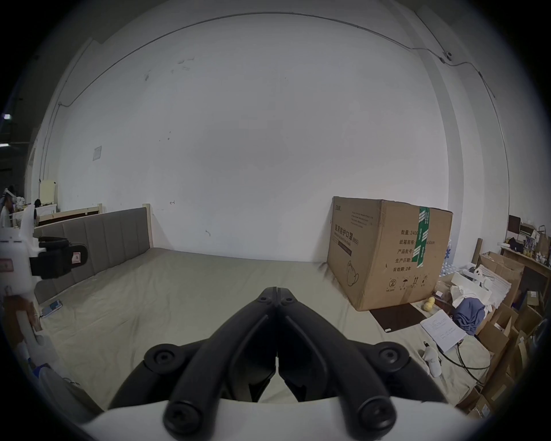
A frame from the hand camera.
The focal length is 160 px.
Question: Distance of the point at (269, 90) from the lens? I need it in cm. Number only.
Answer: 102.1

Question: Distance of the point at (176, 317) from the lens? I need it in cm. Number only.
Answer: 49.0

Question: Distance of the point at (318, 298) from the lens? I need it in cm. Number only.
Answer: 72.5

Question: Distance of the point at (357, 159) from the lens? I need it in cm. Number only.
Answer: 109.6

